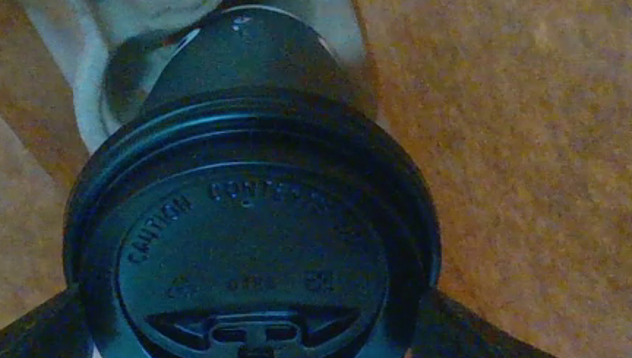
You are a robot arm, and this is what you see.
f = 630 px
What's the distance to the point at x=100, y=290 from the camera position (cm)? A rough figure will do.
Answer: 13 centimetres
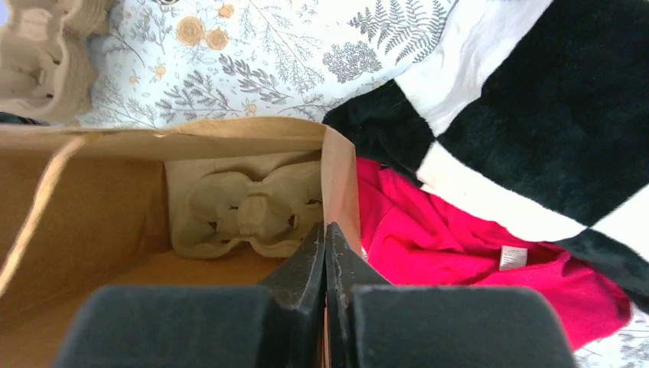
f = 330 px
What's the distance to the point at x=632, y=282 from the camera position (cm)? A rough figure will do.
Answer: 30 centimetres
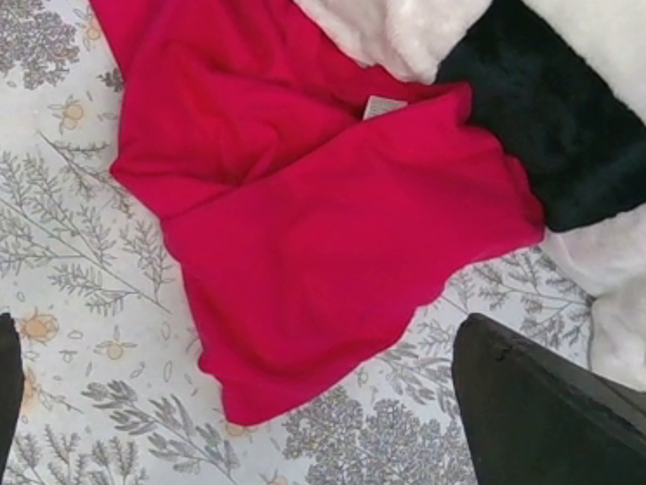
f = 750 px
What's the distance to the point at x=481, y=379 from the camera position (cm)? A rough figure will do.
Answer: 14 centimetres
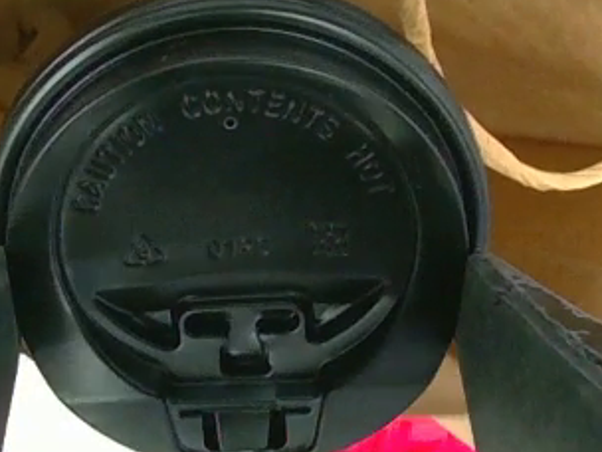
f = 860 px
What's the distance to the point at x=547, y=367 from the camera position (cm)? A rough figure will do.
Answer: 10 centimetres
